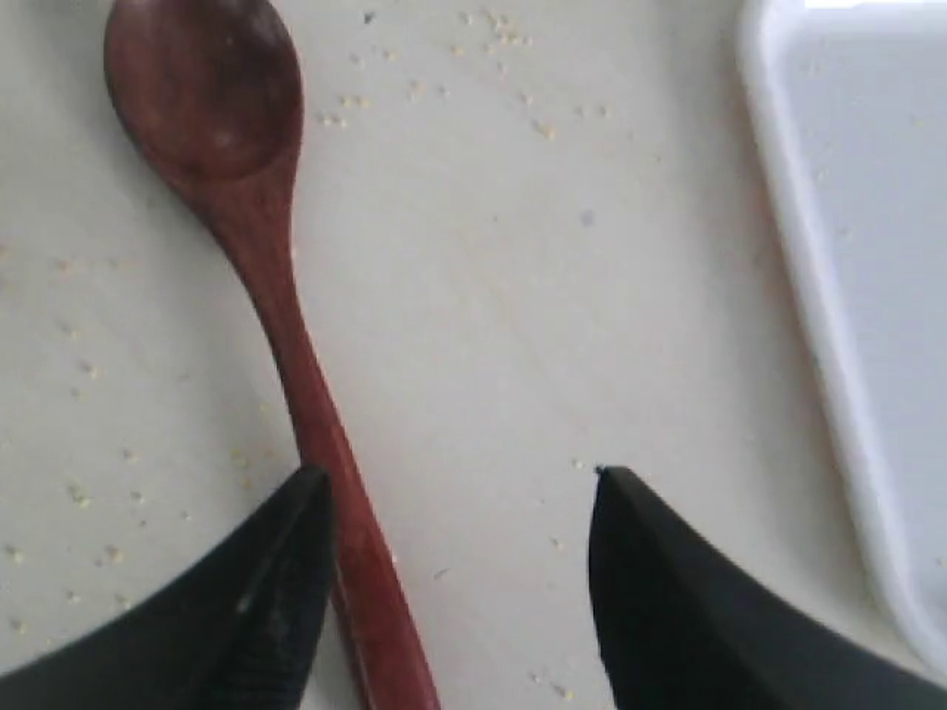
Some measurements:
Q: What distance is the spoon at x=201, y=74 from the robot's fingertips? Reply in plain English.
A: 112 millimeters, roughly.
